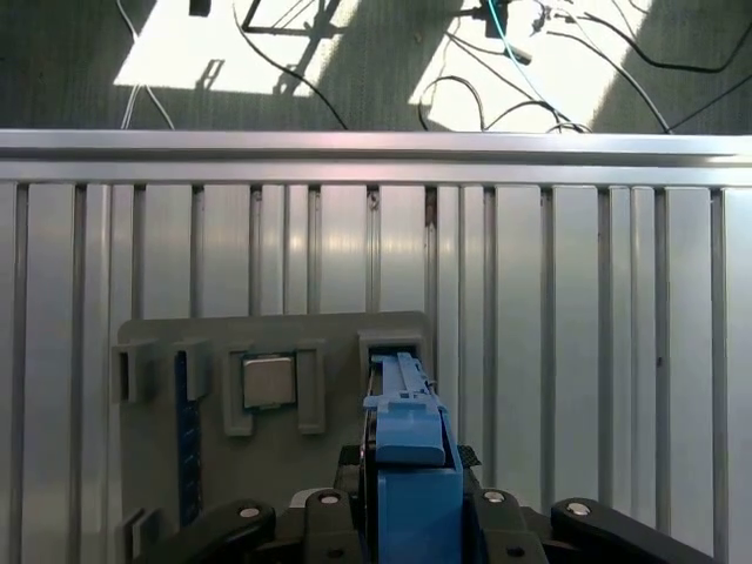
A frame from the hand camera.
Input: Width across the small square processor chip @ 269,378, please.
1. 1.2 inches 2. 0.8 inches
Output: 1. 1.2 inches
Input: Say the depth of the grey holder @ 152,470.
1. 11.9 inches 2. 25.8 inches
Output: 1. 11.9 inches
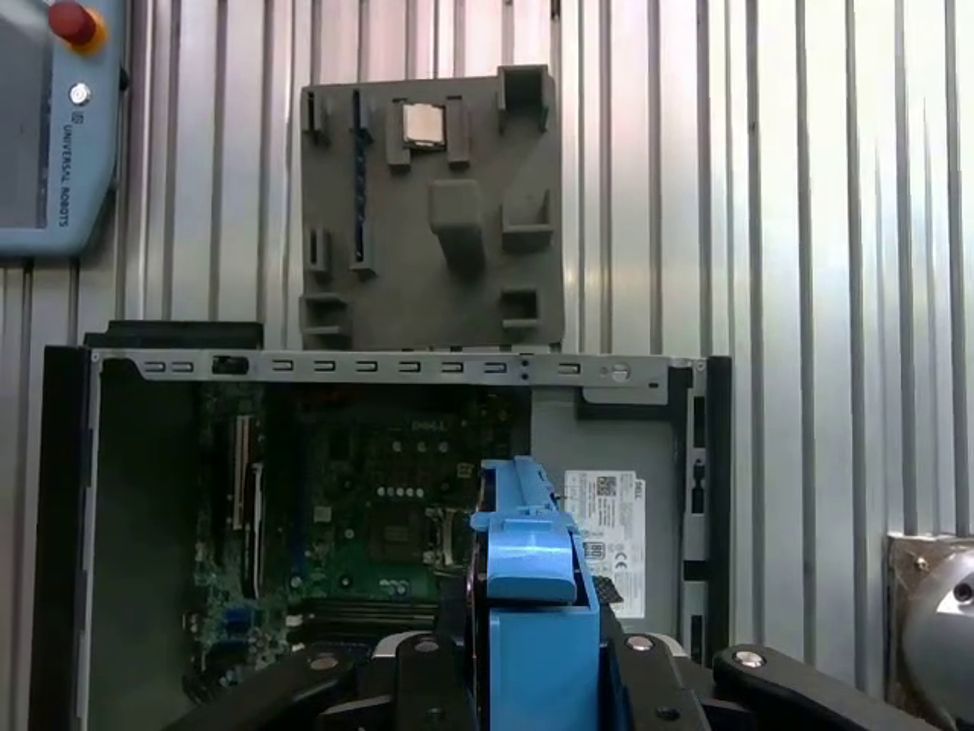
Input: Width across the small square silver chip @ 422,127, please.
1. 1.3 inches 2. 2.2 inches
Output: 1. 1.3 inches
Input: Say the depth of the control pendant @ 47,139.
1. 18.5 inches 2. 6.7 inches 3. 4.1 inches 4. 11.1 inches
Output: 1. 18.5 inches
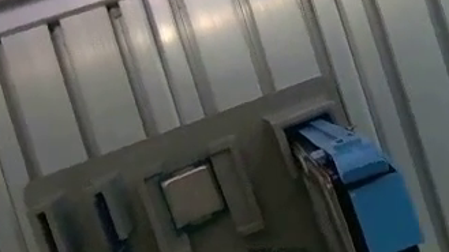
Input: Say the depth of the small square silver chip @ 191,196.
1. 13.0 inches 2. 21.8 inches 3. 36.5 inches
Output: 1. 13.0 inches
